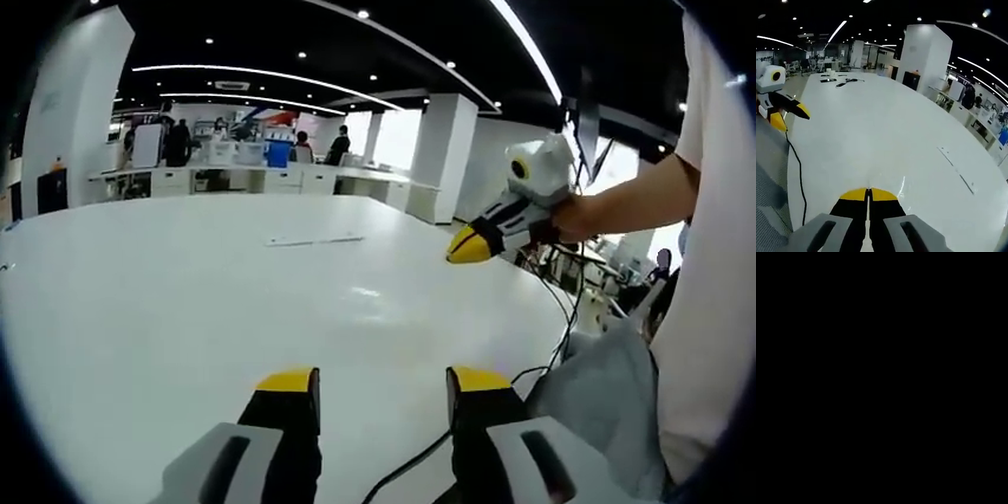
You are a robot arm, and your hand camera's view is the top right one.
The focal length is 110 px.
<question>need distance pixel <828, 167> to the bag at <956, 169>
I need it in m. Return JSON.</question>
<answer>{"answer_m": 0.487}</answer>
<question>I'd like to know the distance between the table at <871, 136> and pixel <839, 177>. I need it in m. Return JSON.</question>
<answer>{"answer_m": 0.203}</answer>
<question>which one closer to camera, pixel <945, 120> or the bag at <956, 169>? Return JSON.</question>
<answer>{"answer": "bag at <956, 169>"}</answer>
<question>Estimate the distance from the camera to pixel <803, 200>. I need it in m. Return JSON.</question>
<answer>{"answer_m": 0.165}</answer>
<question>What depth would a depth sensor at the camera report for pixel <828, 167>, in m? Return JSON.</question>
<answer>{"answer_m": 0.263}</answer>
<question>What depth does the camera see the table at <871, 136> at, in m? Return JSON.</question>
<answer>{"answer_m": 0.415}</answer>
<question>How far does pixel <922, 213> lie from the point of view of this shot, in m? Return JSON.</question>
<answer>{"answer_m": 0.210}</answer>
